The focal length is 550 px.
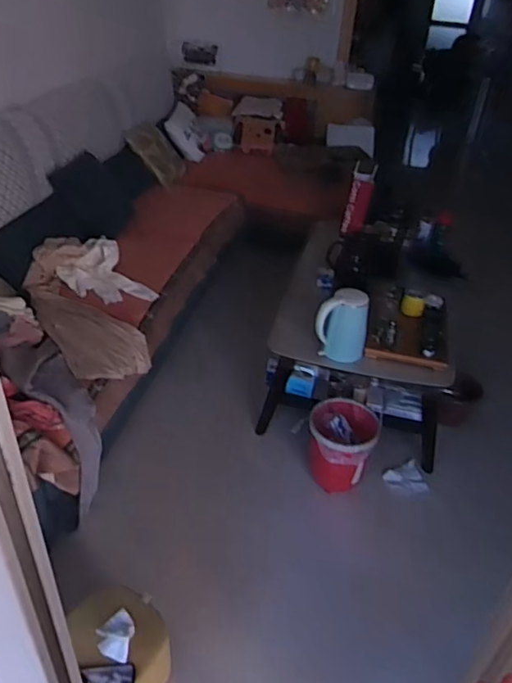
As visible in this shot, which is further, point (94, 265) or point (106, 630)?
point (94, 265)

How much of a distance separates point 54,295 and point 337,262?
116.2cm

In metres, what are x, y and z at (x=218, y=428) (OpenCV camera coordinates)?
(-0.157, 0.362, 2.294)

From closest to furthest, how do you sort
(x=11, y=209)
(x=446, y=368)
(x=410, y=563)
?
(x=410, y=563) < (x=446, y=368) < (x=11, y=209)

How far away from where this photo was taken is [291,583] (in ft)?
6.59

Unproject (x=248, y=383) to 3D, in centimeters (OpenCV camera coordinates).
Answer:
(-3.0, 17.2, 224.8)

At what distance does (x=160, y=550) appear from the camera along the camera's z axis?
2253mm

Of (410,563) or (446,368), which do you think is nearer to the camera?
(410,563)

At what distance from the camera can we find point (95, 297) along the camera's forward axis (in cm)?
230.0

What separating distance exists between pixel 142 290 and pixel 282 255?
73.0cm

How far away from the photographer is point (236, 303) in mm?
2540

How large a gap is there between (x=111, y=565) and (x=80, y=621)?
991mm

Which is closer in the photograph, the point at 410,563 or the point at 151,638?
the point at 151,638

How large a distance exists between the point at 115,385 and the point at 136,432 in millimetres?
482

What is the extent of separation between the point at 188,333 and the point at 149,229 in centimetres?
69.4

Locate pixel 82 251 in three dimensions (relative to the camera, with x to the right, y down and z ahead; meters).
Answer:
(-0.774, -0.400, 2.460)

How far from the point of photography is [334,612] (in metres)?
1.88

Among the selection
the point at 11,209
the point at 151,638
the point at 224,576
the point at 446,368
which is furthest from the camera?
the point at 11,209

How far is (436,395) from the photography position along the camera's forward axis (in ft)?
6.53

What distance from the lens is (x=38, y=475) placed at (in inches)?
58.95

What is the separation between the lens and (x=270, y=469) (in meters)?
2.17

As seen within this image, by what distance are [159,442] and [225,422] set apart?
31.5 cm

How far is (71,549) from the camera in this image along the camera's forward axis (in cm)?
178.1
